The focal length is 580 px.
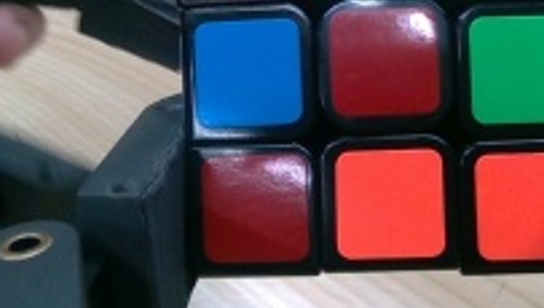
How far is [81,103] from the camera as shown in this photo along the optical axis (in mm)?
336

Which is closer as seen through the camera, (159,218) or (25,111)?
(159,218)

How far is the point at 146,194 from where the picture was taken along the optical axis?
70 mm

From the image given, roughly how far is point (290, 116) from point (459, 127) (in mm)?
24

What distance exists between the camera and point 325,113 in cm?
8.4

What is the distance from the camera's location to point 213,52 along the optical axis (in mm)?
85

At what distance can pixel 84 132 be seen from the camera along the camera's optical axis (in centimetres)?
31.4

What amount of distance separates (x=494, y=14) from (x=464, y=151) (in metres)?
0.020

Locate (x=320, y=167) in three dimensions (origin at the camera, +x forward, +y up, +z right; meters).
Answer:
(0.084, -0.002, 0.007)

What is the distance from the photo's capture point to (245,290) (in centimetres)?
22.6

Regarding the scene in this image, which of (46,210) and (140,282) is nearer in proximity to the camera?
(140,282)

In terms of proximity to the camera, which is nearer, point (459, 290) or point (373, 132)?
point (373, 132)

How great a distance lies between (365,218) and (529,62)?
3.2 centimetres

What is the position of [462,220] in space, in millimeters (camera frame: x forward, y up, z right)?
(82, -9, 27)

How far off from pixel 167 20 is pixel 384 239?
0.128 meters

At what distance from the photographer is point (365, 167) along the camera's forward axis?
0.269 ft

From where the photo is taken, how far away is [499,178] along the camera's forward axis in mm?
80
